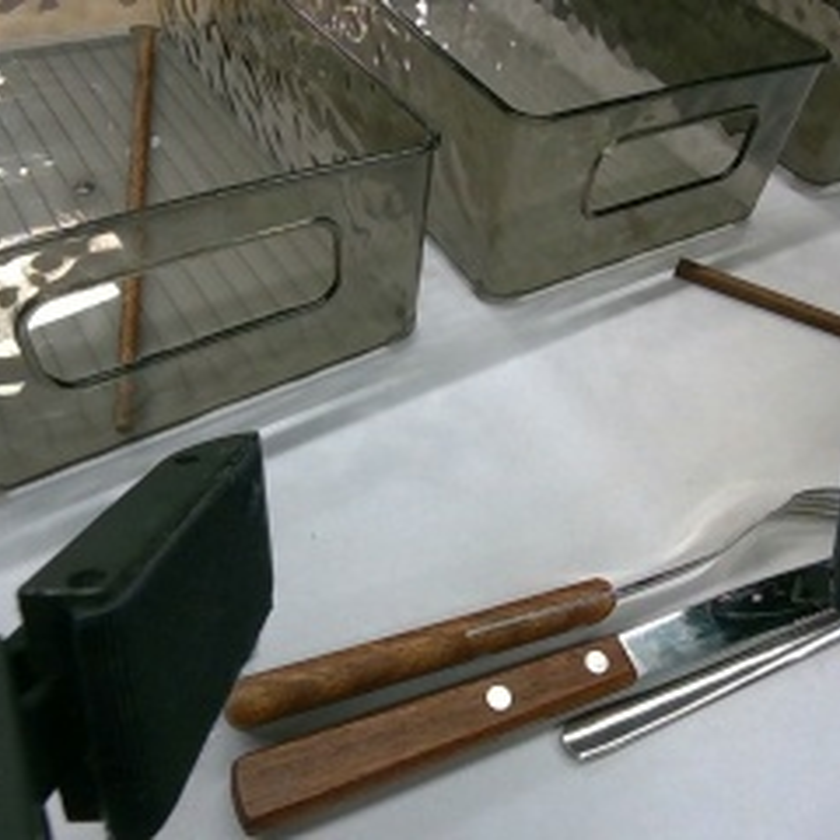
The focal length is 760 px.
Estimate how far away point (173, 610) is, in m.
0.072
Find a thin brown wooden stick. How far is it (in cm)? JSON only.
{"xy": [701, 274], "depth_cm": 31.2}
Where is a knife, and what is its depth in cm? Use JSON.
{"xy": [320, 768], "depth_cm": 16.7}
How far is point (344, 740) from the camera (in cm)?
17.1
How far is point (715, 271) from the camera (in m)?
0.314
